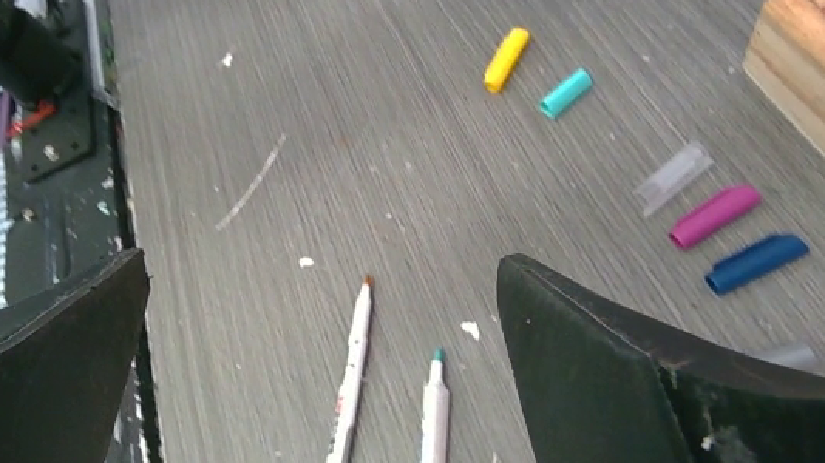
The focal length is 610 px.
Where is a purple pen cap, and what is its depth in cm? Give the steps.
Location: (729, 204)
Endpoints: (674, 241), (753, 188)
Size in the image = √((753 − 674)² + (241 − 188)²) = 95 px
Physical size ≈ 4.4 cm
Depth = focal length × physical size ÷ size in the image = 610 × 4.4 ÷ 95 = 28.3 cm
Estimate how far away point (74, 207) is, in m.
0.463
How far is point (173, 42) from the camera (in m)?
0.507
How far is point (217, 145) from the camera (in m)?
0.438
